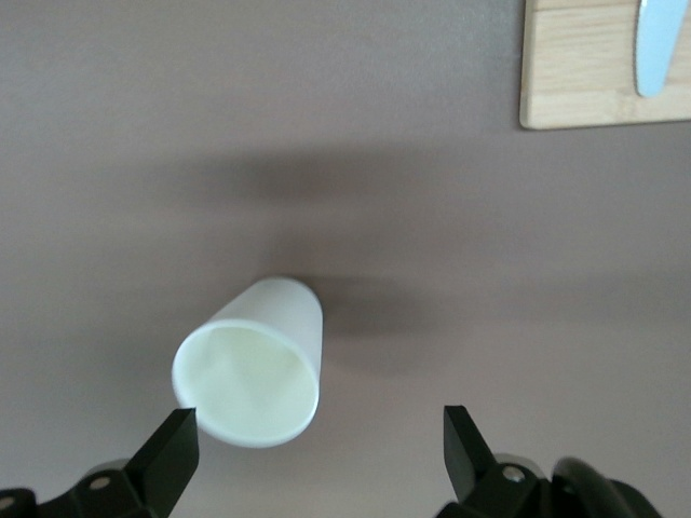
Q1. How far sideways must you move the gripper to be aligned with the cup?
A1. 0.052 m to the left

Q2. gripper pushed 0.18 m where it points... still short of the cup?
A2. No

